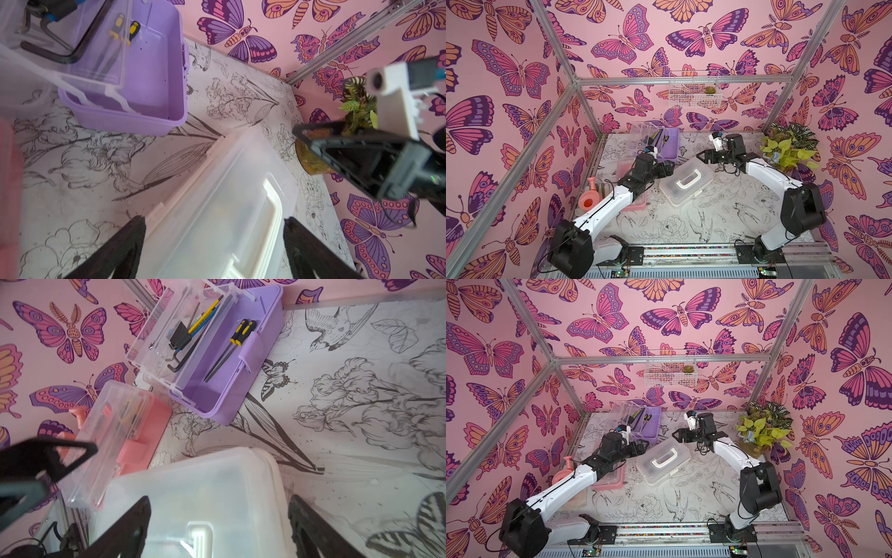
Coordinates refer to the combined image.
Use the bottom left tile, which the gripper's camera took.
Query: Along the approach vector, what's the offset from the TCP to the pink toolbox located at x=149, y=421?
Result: Around 268 millimeters.
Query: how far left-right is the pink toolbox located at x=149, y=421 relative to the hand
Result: Left: 170 millimeters.
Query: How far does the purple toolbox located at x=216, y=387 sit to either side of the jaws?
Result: Left: 8 millimeters.
